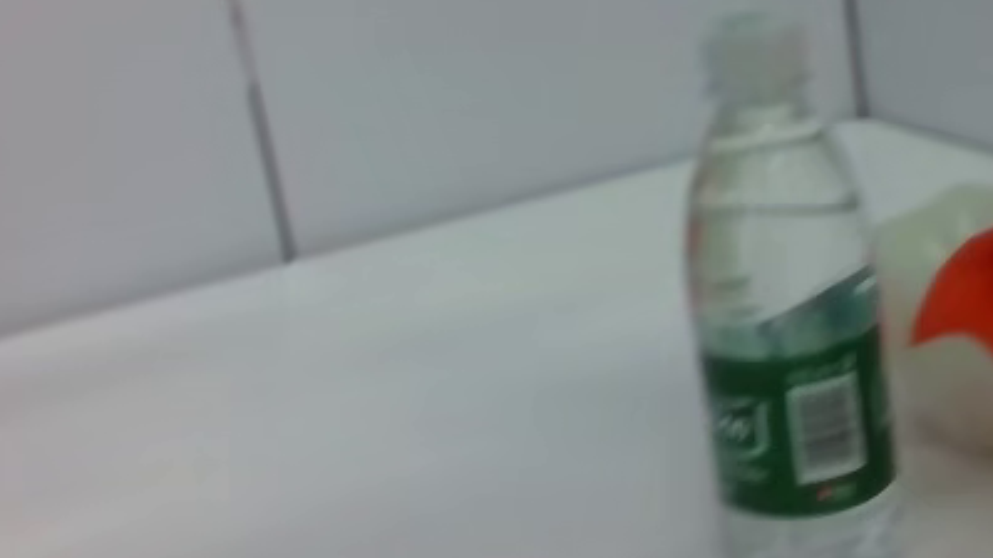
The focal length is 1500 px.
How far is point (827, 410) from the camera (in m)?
0.452
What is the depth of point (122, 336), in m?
0.839
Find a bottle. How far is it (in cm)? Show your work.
Position in the image: (783, 276)
Edge pixels: (693, 315), (877, 290)
Apparent size = sqrt((877 - 693)^2 + (315 - 290)^2) = 186 px
True size: about 5.7 cm
Depth = focal length * true size / apparent size = 1500 * 5.7 / 186 = 46.0 cm
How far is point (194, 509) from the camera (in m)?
0.604
